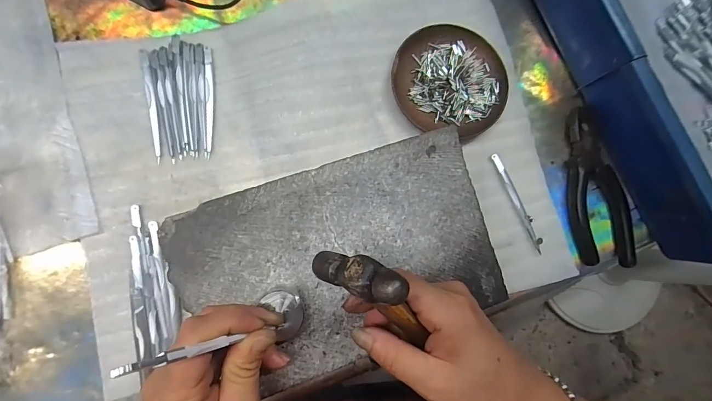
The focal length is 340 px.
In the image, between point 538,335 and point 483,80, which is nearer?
point 483,80

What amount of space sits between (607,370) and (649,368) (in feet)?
0.366

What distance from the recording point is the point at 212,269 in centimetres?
25.2

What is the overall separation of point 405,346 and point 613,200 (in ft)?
0.946

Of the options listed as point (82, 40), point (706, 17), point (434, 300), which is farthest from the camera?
point (706, 17)

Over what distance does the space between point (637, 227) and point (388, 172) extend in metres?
0.303

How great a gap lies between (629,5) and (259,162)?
477 millimetres

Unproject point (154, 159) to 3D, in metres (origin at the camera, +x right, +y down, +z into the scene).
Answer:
(-0.185, -0.037, 0.311)

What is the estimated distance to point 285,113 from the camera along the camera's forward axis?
1.048 feet

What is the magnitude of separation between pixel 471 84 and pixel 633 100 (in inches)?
5.69

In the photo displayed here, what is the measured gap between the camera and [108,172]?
0.306 meters

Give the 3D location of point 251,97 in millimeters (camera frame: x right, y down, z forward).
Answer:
(-100, -98, 321)

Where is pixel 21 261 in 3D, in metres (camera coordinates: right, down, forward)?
(-0.288, 0.052, 0.292)

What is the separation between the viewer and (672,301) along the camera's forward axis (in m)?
0.987

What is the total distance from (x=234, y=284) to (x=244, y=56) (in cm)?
21.4

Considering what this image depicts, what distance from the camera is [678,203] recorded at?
316 millimetres

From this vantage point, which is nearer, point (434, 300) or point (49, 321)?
point (434, 300)

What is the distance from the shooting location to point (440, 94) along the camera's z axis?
1.130 feet

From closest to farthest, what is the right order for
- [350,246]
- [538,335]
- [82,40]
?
[350,246] → [82,40] → [538,335]

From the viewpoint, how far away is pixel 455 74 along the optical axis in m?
0.351

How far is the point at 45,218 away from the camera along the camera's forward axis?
0.294m

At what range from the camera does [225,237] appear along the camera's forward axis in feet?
0.842

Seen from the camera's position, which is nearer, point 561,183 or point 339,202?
point 339,202
